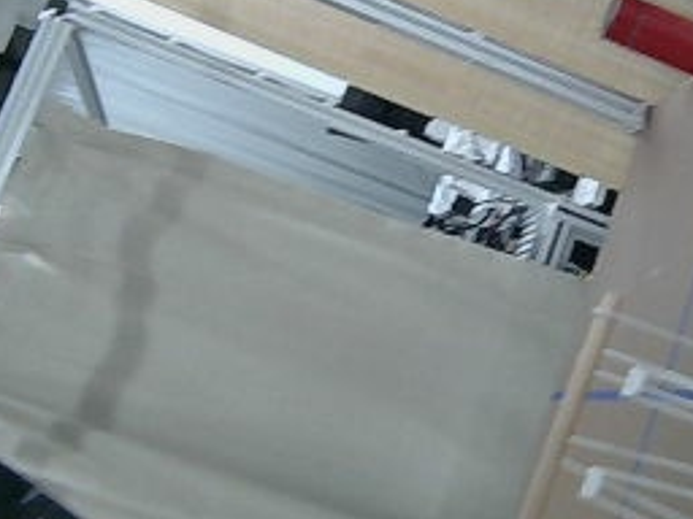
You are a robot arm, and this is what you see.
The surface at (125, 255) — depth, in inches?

About 86.2 in

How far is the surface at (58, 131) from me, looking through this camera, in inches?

About 87.3 in

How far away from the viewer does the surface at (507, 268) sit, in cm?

About 221.8 cm

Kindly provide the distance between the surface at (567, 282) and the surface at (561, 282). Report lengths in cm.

About 1.0 cm

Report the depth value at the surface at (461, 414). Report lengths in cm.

About 217.0 cm

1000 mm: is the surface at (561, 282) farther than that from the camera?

Yes

